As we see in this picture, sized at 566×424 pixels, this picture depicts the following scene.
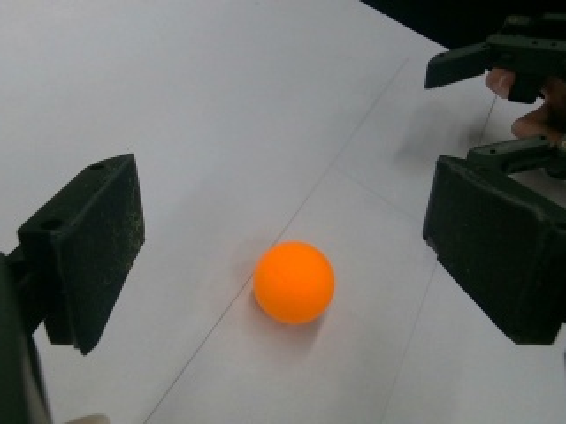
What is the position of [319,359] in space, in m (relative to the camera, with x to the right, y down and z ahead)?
(0.018, 0.075, 0.196)

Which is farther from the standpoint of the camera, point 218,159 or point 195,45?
point 195,45

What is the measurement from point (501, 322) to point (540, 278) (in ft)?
0.05

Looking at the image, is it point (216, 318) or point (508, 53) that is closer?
point (216, 318)

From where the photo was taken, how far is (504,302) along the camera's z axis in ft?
0.27

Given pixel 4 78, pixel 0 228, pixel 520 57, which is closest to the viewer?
pixel 0 228

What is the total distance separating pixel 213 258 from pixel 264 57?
19.6cm

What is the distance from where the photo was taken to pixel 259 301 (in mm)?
184

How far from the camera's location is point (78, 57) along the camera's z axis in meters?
0.26

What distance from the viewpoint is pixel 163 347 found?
0.18m

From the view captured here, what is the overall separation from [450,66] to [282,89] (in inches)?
4.80

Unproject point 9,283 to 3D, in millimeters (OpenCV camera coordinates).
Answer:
(-46, 12, 61)

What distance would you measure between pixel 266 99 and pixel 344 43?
0.438ft

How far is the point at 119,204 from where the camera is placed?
0.295ft

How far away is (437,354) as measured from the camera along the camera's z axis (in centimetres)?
21.8

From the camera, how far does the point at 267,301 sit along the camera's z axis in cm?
17.8

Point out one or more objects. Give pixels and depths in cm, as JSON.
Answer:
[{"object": "ball", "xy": [292, 283], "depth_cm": 17.4}]

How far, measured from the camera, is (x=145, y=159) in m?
0.23
